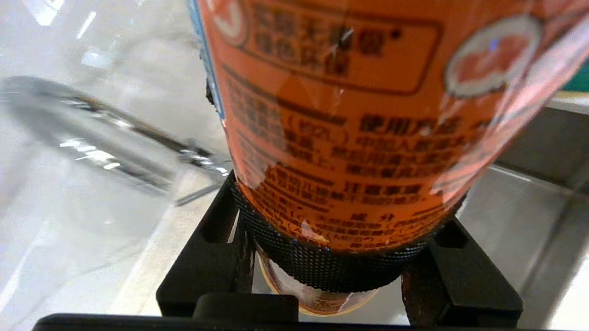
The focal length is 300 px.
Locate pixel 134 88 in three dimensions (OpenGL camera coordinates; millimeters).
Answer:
(-229, 115, -420)

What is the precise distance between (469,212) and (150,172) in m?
0.558

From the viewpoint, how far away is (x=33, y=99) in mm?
367

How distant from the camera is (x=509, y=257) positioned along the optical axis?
48.6 cm

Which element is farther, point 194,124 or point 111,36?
point 194,124

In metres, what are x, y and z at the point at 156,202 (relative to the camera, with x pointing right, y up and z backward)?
(-0.240, -0.057, -0.514)

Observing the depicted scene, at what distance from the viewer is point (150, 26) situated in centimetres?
40.9

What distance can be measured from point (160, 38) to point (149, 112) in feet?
0.353

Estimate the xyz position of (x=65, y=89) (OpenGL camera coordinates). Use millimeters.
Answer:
(-297, 104, -380)

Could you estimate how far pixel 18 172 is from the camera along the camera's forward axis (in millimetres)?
376

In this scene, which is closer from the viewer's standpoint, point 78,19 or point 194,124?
point 78,19

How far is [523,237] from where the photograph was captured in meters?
0.484

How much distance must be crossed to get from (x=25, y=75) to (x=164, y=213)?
27.6 cm

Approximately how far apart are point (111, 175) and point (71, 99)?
11.8 cm

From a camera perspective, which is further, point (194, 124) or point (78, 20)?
point (194, 124)

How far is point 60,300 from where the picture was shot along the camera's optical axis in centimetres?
46.2

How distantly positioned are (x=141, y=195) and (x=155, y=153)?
7.5 centimetres

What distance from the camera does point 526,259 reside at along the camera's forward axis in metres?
0.474

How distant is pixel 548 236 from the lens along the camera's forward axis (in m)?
0.465

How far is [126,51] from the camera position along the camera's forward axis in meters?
0.403

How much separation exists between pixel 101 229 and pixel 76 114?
182 mm
